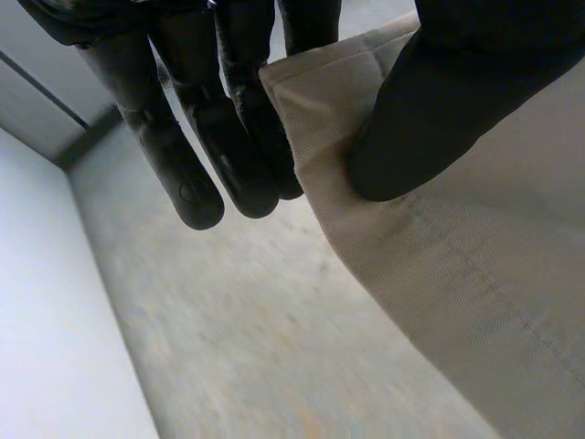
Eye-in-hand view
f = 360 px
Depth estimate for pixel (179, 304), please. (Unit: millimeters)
728 mm
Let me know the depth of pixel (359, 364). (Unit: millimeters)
530 mm
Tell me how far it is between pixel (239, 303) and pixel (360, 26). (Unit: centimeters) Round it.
82 cm
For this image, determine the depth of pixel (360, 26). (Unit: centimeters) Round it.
99 cm
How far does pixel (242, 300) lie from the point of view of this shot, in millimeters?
672 mm
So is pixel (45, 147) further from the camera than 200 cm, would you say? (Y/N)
N
